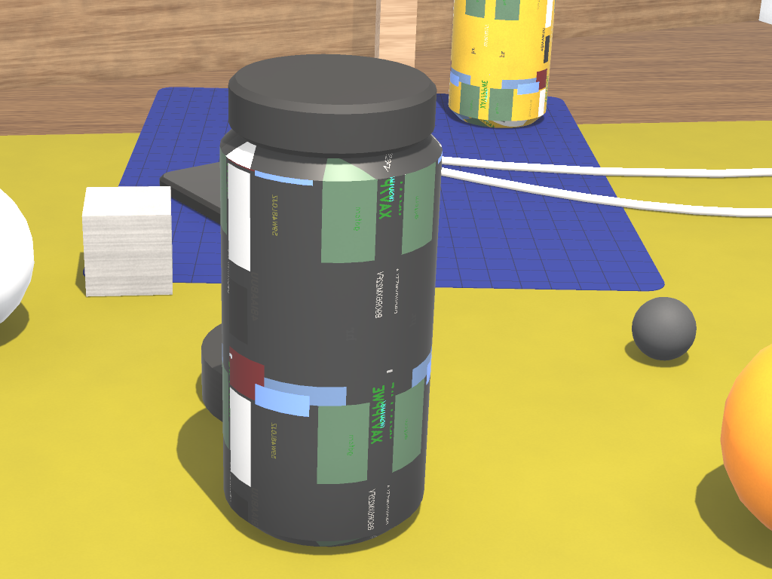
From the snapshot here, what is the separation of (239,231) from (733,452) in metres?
0.165

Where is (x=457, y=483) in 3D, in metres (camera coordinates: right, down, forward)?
(0.024, 0.065, 0.471)

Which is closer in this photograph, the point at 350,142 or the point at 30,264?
the point at 350,142

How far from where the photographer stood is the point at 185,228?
2.221ft

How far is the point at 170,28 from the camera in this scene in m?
4.361

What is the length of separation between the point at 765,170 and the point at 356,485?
1.441 ft

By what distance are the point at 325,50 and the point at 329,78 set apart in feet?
14.120

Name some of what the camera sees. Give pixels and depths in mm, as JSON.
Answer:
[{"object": "jar", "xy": [328, 294], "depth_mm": 394}, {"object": "block", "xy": [127, 240], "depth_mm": 592}]

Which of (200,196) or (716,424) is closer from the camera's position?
(716,424)

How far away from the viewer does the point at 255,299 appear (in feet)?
1.319

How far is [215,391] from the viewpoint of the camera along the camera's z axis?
0.503 metres

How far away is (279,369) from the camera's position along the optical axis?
0.406m

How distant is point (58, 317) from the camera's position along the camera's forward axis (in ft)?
1.905

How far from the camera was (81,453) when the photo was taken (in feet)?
1.575

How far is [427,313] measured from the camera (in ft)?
1.371

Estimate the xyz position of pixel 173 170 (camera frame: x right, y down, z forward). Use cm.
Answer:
(-11.4, -6.4, 75.5)

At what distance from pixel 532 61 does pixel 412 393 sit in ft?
1.479

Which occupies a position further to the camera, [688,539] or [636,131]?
[636,131]
